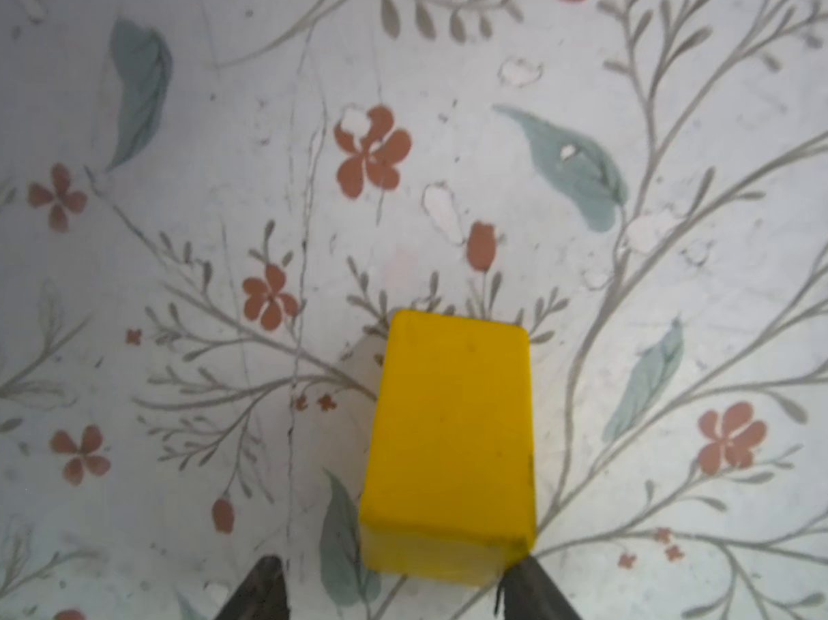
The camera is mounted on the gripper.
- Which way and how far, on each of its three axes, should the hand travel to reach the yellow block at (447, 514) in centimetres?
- It needs 0.8 centimetres right, 2.6 centimetres up and 0.6 centimetres back.
